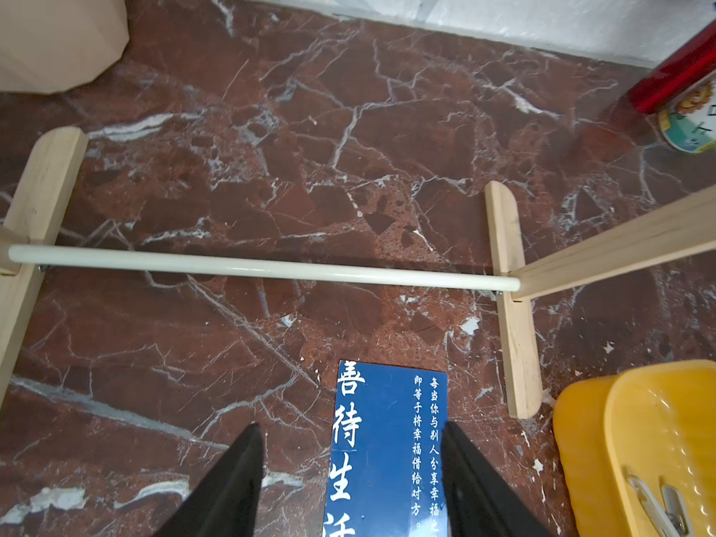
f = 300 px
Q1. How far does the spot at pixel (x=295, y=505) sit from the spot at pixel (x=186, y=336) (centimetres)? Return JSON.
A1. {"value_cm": 14.6}

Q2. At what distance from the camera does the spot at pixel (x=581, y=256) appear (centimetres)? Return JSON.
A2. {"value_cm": 23.0}

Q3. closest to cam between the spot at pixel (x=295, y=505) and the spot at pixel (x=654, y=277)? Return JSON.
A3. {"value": "spot at pixel (x=295, y=505)"}

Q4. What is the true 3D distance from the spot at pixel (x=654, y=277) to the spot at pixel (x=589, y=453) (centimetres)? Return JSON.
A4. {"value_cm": 24.3}

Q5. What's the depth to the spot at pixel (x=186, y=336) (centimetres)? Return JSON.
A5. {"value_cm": 23.9}

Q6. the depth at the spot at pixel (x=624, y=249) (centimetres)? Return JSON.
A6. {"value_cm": 20.1}

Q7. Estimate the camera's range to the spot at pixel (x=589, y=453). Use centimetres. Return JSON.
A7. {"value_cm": 23.9}

